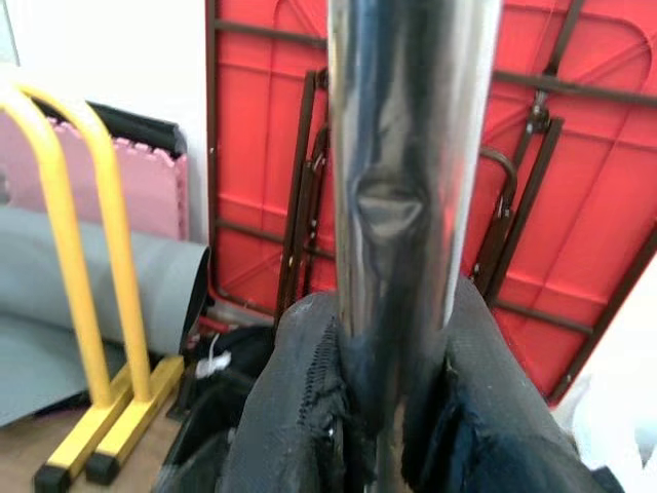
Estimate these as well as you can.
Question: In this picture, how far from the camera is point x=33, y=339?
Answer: Roughly 922 millimetres

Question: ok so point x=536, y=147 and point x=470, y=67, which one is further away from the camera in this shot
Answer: Point x=536, y=147

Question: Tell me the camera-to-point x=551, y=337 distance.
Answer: Roughly 853 millimetres

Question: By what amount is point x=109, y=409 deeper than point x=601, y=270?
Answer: Roughly 184 millimetres

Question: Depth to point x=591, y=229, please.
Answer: Roughly 741 millimetres

